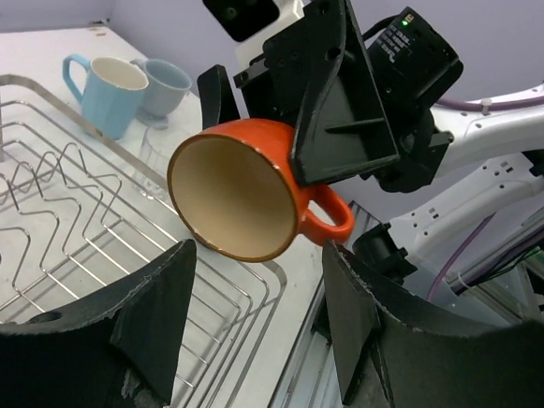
Depth check: is the spot at (227,286) in front of the spot at (483,0) from the camera's point of view? (yes/no)
yes
How far away does the spot at (260,206) sit from the point where this was shot? Round it.
around 16 centimeters
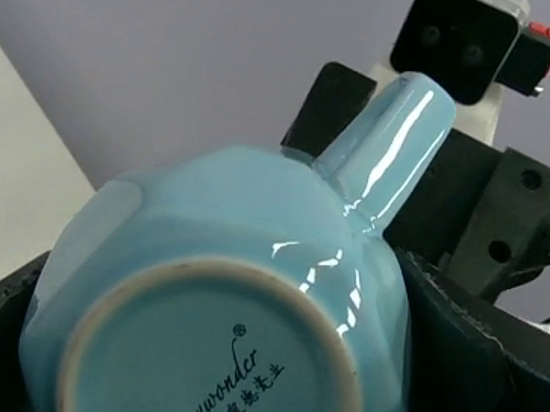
Depth check: is the spot at (94,230) in front of the spot at (521,146) from the camera's point of view? (yes/no)
yes
How far away does the spot at (373,31) sit from the point where this was shot? Round it.
around 69 centimeters
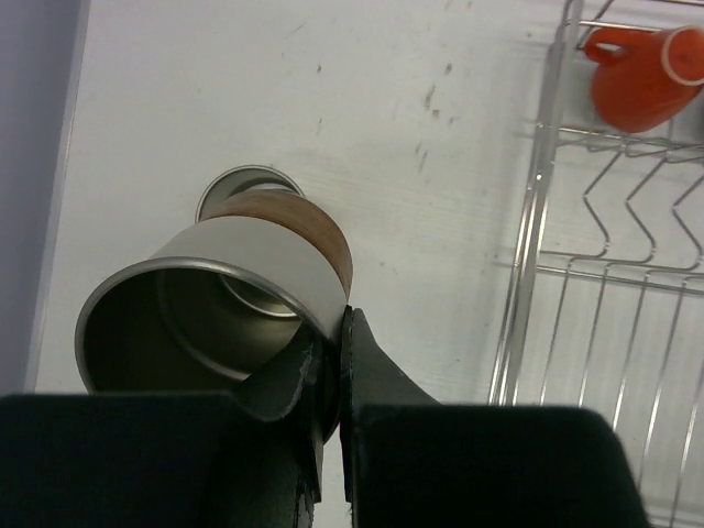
Depth check: is the spot at (304,372) in front of the spot at (523,312) from the camera's point of view? (yes/no)
yes
How far away does the spot at (505,92) sit from the point where this was shot? Round it.
around 35 centimeters
